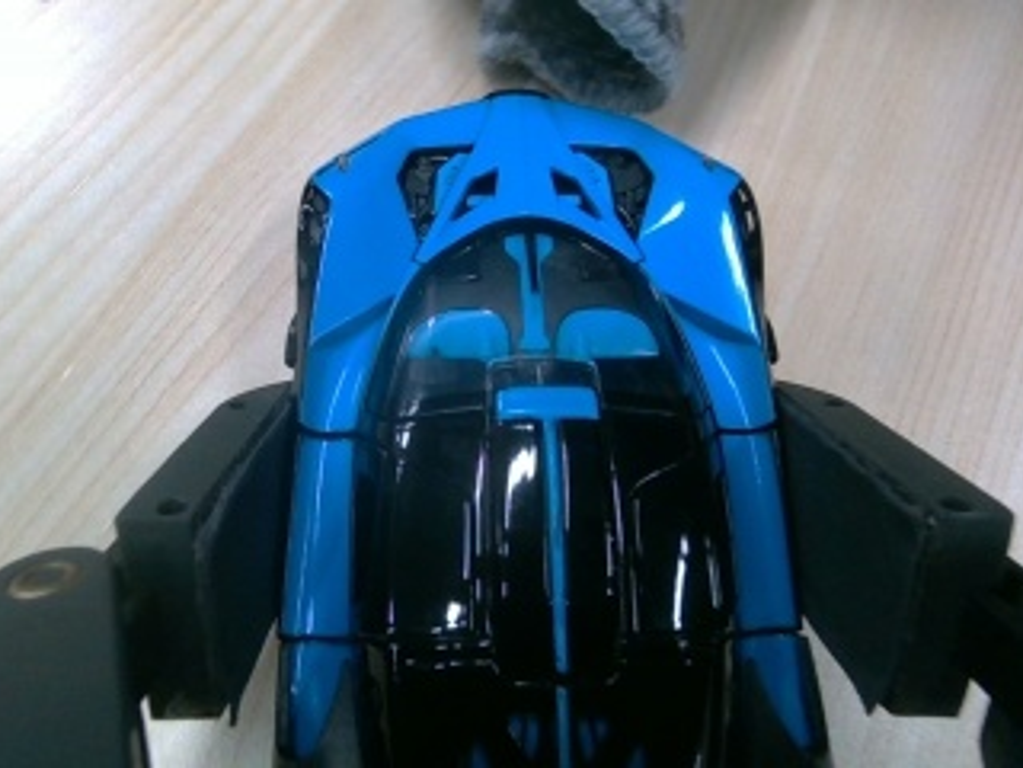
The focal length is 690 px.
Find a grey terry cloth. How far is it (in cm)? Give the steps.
Position in the image: (599, 46)
Edges: (484, 56), (679, 56)
Apparent span = 679 − 484 = 195 px
Physical span ≈ 3.8 cm
Distance = focal length × physical span / apparent span = 690 × 3.8 / 195 = 13.4 cm
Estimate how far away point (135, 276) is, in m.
0.12
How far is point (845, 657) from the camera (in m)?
0.07
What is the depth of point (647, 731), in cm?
6.9
